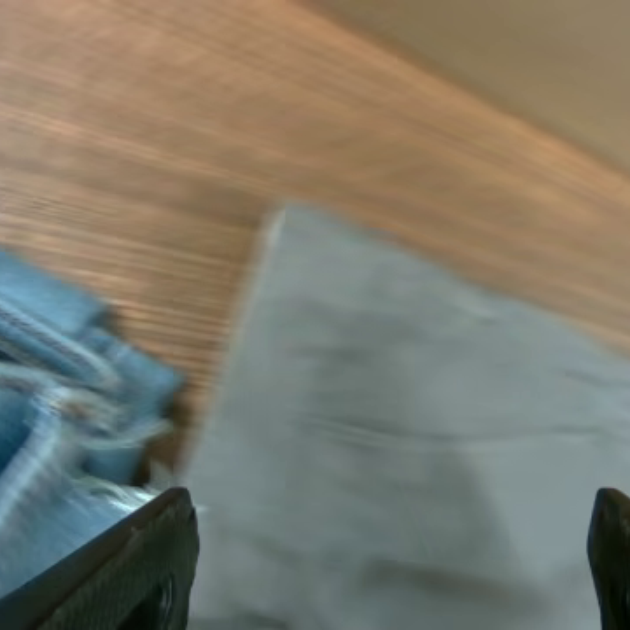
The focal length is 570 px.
Q1. How far sideways must you move the gripper to be aligned with the cloth near [426, 422]? Use a full sentence.
A1. The TCP must translate sideways to align with the cloth near [426, 422], by 0.5in to the right.

Q2. If the end effector travels 3in straight along where it's pointed, does it stop short of the cloth near [426, 422]?
A2. Yes

